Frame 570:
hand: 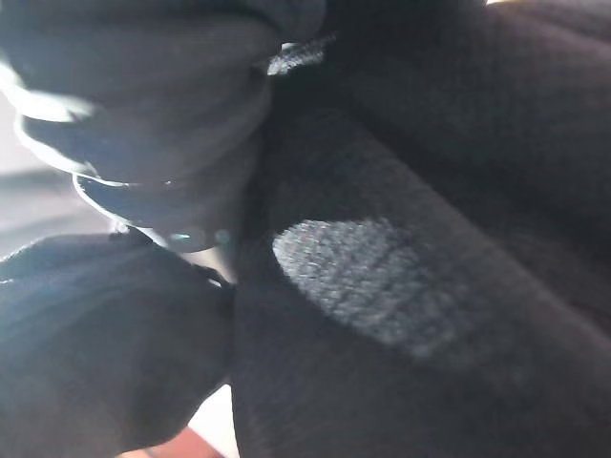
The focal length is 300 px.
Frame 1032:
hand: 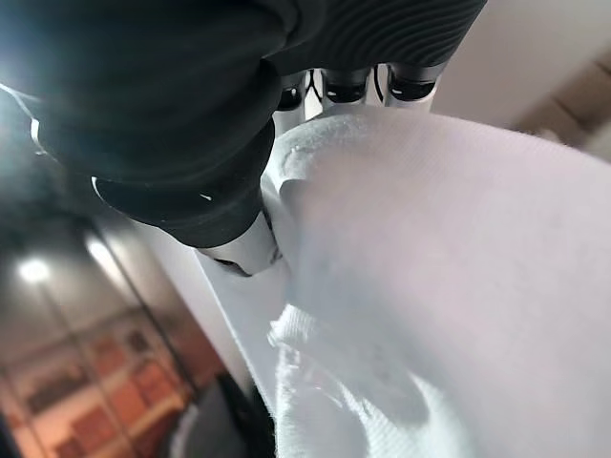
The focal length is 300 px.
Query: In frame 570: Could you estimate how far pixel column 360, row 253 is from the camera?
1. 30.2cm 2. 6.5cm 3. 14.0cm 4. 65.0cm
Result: 2
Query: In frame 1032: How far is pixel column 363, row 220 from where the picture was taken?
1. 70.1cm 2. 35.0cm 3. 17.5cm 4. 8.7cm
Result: 4
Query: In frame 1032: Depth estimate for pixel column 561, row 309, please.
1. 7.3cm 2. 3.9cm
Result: 1
